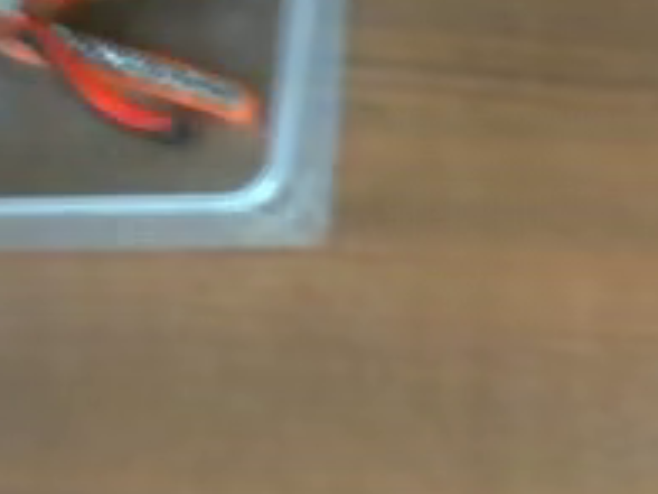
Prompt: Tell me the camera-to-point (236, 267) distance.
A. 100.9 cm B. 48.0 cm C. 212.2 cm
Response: B

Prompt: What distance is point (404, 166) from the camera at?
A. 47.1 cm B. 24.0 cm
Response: A

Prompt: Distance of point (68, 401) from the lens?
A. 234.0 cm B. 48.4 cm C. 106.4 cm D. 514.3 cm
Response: B

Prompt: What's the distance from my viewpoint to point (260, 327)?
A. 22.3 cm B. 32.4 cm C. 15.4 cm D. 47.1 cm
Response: D

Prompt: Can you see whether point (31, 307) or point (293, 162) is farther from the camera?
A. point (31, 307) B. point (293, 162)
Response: A

